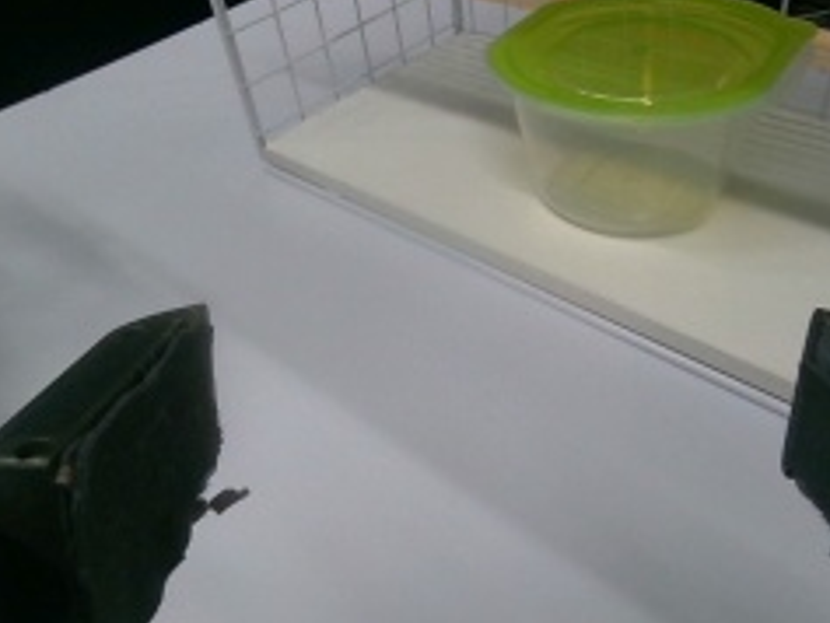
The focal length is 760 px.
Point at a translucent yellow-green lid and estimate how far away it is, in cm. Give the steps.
Position in the image: (677, 54)
Opposite edges: (492, 54), (796, 54)
Size in the image = 796 - 492 = 304 px
Actual size: about 10.4 cm
Depth = focal length * actual size / size in the image = 760 * 10.4 / 304 = 26.0 cm
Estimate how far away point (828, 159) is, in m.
0.312
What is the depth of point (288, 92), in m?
0.454
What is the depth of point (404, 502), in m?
0.233
